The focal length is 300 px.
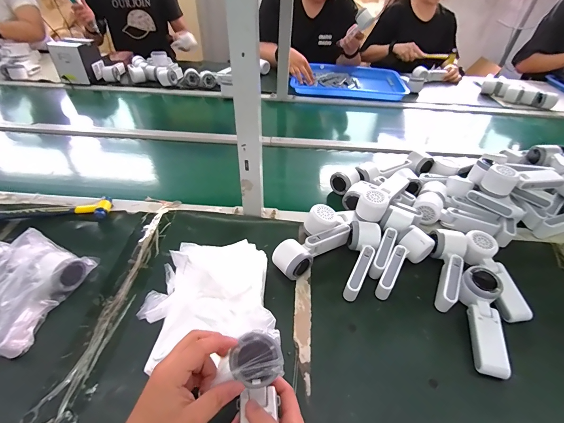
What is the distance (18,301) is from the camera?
445 millimetres

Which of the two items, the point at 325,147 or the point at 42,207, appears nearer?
the point at 42,207

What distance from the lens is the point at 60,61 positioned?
1132mm

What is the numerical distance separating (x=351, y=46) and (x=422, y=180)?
2.580ft

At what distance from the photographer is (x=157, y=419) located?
268mm

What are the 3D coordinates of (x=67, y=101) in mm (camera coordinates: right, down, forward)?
(-896, -461, 1258)

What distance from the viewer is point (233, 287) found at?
46.3 cm

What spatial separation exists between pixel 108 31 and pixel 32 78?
46.8 cm

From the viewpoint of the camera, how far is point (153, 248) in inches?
22.88

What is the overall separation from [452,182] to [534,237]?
0.198m

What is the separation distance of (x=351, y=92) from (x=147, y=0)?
1102 mm

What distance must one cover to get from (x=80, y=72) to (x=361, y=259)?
1303mm

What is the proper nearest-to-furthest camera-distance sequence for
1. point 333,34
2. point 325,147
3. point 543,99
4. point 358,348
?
point 358,348, point 325,147, point 543,99, point 333,34

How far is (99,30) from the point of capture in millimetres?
1426

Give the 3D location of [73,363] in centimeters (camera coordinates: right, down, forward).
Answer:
(-30.2, 22.1, 43.6)

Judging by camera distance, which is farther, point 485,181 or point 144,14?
point 144,14

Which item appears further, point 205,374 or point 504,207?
point 504,207

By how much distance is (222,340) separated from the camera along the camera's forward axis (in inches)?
12.40

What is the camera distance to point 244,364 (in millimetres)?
325

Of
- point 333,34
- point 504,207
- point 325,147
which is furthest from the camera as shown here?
point 333,34

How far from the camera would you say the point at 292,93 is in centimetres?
120.1

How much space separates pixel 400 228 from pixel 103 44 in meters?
1.740

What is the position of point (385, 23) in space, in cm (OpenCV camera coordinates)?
(53.7, -97.4, 155.9)
